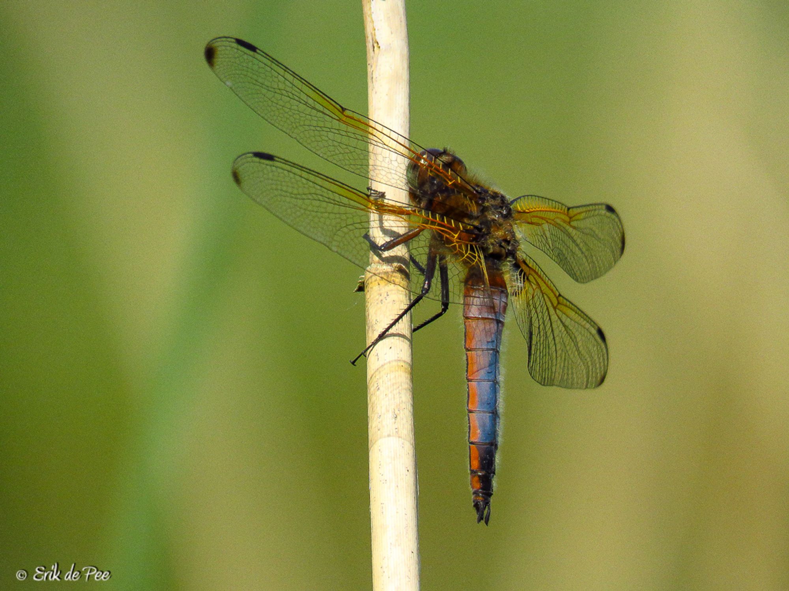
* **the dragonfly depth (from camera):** 3 inches.
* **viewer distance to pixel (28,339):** 3 inches.
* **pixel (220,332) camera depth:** 4 inches.
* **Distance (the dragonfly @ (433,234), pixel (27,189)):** 2 inches.
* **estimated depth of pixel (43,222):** 4 inches.
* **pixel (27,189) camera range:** 4 inches.
